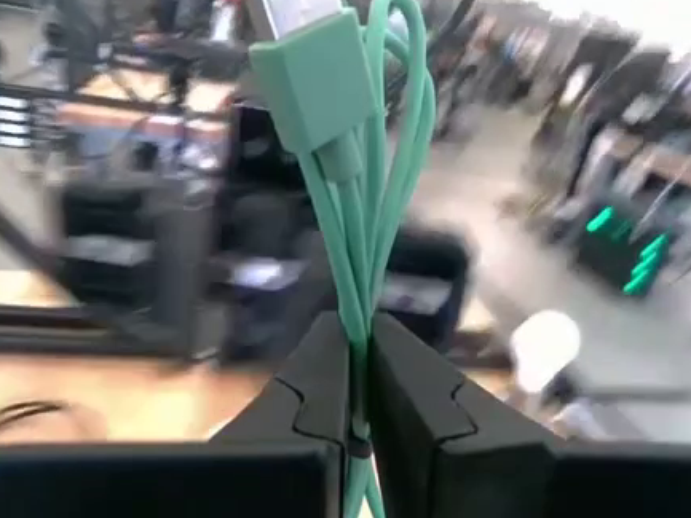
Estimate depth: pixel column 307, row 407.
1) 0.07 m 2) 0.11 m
1)
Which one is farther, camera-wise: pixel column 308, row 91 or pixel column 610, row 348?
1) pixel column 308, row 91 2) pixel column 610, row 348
2)
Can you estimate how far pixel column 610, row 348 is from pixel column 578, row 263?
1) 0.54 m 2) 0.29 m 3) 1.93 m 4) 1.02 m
4)
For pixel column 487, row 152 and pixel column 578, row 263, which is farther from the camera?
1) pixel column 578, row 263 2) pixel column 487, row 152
2)
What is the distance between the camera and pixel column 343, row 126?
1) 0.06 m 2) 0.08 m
2)
